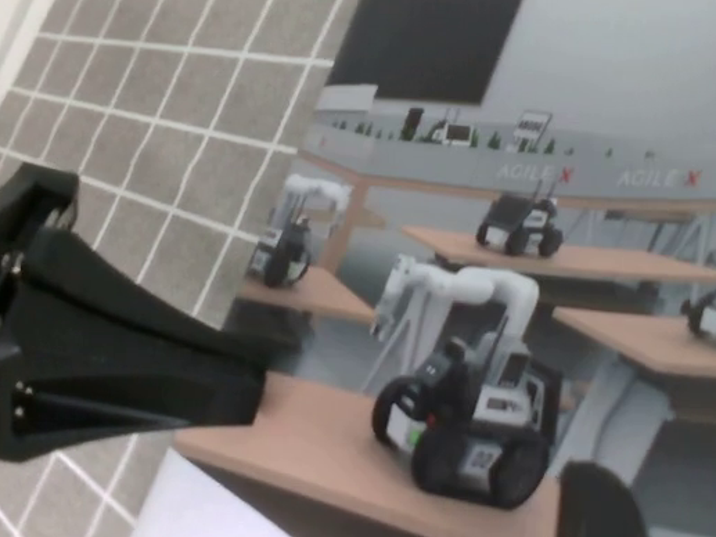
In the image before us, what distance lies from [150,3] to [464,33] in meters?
0.248

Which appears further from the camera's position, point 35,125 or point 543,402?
point 35,125

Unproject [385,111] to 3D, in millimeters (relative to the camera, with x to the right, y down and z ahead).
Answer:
(8, -47, 252)

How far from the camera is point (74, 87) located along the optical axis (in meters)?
0.465

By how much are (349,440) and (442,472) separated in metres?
0.031

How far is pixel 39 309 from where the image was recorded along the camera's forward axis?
0.707ft

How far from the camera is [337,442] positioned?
22.2 cm

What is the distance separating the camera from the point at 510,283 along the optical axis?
0.675ft

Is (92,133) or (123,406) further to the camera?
(92,133)

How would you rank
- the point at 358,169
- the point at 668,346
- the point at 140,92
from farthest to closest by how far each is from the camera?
the point at 140,92, the point at 358,169, the point at 668,346

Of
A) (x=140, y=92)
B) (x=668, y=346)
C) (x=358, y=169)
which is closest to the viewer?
(x=668, y=346)

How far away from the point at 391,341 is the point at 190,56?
22.5 centimetres

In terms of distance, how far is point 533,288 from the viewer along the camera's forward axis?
20.2 centimetres

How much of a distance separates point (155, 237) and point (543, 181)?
0.202m

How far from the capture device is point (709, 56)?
0.639 feet

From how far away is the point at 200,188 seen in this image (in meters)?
0.352

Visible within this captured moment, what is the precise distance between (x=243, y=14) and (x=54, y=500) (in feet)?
0.722

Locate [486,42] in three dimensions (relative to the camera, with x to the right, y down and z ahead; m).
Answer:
(0.036, -0.063, 0.237)

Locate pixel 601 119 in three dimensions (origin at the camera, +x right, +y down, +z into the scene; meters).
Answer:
(0.060, -0.036, 0.206)

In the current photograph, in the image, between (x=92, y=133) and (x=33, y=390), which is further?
(x=92, y=133)

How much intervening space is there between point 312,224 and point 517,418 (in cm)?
9.4

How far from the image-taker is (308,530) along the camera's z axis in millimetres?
221

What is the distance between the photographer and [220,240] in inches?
13.01
